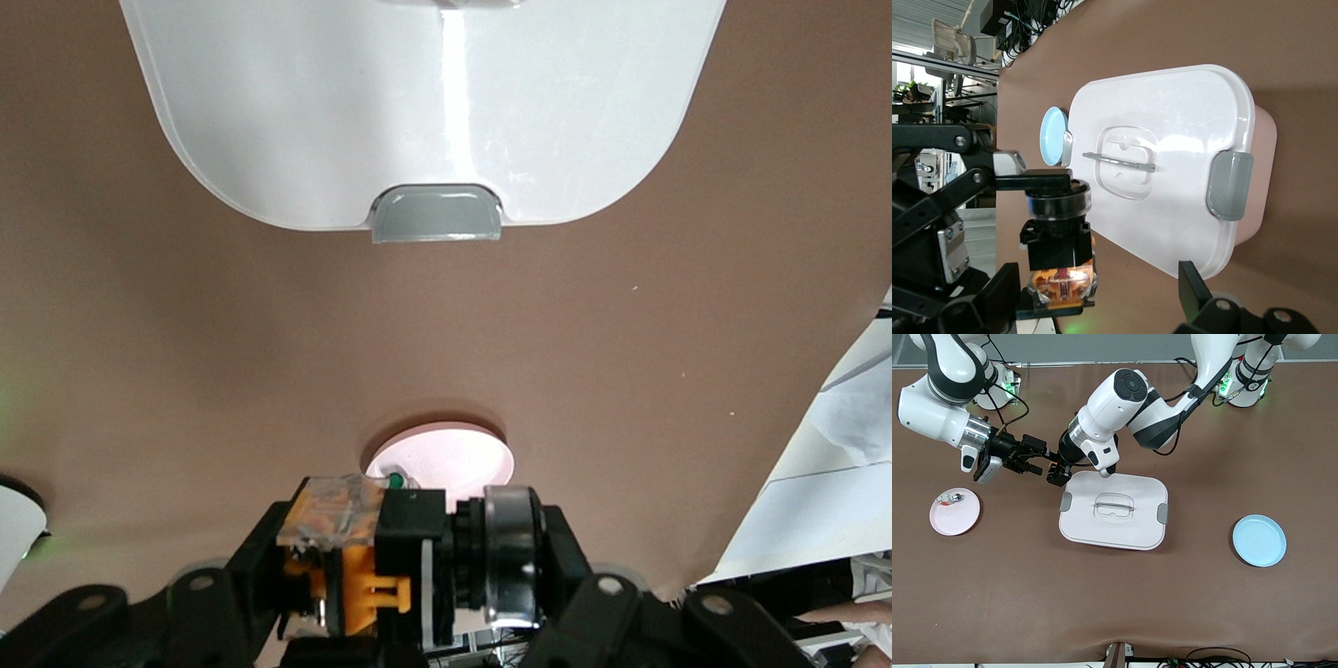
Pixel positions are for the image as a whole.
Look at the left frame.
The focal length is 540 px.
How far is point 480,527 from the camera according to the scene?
0.440 ft

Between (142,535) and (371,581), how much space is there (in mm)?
693

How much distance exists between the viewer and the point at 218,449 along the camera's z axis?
1.933 ft

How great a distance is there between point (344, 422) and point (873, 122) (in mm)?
556

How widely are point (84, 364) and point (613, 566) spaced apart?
2.916 feet

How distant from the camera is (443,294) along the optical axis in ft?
1.615

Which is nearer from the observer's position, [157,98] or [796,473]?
[157,98]

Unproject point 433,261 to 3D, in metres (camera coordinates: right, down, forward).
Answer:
(-0.014, -0.067, 0.468)

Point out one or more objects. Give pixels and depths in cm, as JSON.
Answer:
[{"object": "switch", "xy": [437, 216], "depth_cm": 26.2}]

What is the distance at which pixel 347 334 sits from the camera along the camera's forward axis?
507 millimetres

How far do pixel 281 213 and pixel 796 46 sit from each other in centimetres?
38.8

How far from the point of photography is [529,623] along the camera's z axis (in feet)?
0.426

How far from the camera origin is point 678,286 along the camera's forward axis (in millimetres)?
531

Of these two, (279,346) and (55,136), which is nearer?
(55,136)

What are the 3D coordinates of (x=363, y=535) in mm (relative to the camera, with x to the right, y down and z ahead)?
(-21, 46, 128)

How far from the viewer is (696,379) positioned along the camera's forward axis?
63.8 centimetres

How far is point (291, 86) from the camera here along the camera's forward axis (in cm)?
21.6

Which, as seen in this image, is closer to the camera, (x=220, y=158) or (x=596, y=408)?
(x=220, y=158)
